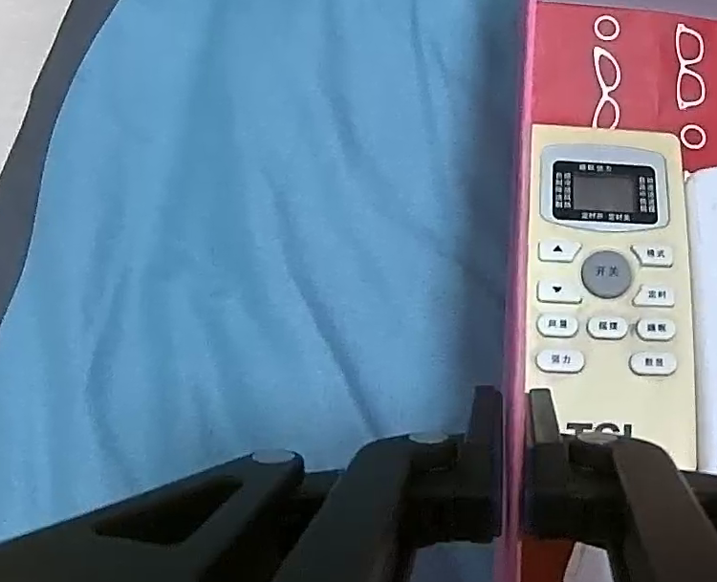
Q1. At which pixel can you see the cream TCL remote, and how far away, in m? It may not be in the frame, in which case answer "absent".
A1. [607, 299], 0.186m

